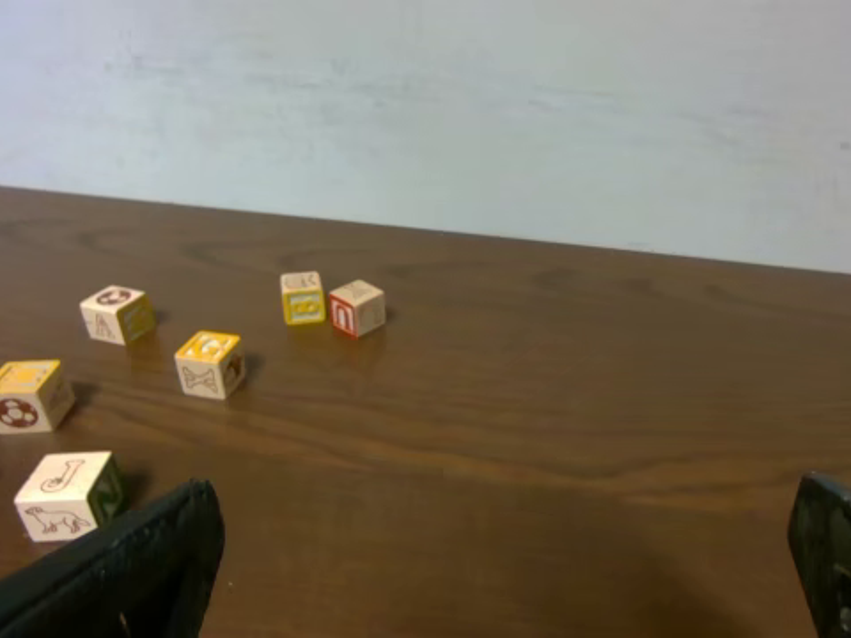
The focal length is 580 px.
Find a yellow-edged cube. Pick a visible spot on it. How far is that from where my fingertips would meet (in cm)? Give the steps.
Where the fingertips would meet: pixel (493, 527), depth ≈ 9.5 cm
Yellow-edged cube: pixel (210, 355), depth ≈ 35.5 cm
Forward = object depth - fingertip depth = 35.5 - 9.5 = 26.0 cm
Right of the fingertips ≈ -17.6 cm
Down from the fingertips ≈ -1.1 cm
Straight-line distance = √(forward² + right² + down²) = √(26.0² + (-17.6)² + (-1.1)²) = 31.4 cm
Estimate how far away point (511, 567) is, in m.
0.279
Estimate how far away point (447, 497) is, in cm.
31.4
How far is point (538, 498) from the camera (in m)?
0.317
